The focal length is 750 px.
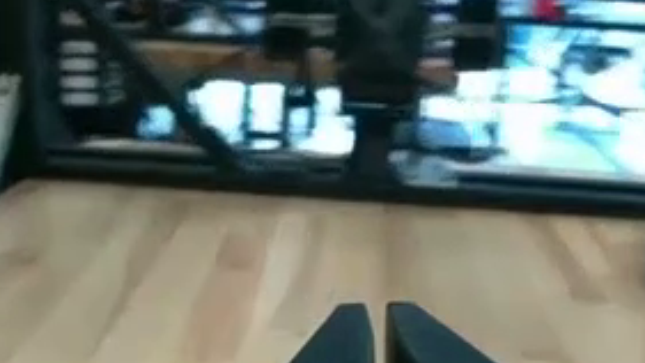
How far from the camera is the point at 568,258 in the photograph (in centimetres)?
64.4

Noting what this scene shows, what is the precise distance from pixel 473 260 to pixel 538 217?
0.152 meters

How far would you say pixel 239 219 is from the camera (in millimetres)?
694

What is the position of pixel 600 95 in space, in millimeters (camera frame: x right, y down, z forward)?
(1652, -509, 4480)

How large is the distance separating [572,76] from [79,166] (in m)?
4.131

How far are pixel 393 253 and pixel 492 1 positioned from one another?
218 mm

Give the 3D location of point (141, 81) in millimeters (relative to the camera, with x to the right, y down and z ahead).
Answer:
(-181, -99, 753)

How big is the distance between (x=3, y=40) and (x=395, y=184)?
0.410 meters

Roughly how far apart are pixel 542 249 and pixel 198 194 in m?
0.336

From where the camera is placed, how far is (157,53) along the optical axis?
1.773m

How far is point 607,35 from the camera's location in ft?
14.433

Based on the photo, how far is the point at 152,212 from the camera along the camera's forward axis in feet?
2.280

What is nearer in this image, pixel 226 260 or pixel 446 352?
pixel 446 352

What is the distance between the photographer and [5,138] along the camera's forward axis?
733 millimetres

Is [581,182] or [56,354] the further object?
[581,182]

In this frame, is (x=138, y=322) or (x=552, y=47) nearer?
(x=138, y=322)

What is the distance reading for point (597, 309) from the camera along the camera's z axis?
0.550 metres

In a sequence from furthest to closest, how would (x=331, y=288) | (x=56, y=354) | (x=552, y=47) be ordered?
(x=552, y=47), (x=331, y=288), (x=56, y=354)

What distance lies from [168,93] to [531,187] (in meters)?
0.390

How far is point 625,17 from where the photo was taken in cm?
437.5

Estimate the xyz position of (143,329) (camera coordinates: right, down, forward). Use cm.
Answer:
(-11.7, 9.7, 48.4)

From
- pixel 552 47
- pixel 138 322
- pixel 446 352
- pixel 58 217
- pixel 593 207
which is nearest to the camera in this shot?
pixel 446 352

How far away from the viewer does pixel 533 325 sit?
0.521 metres
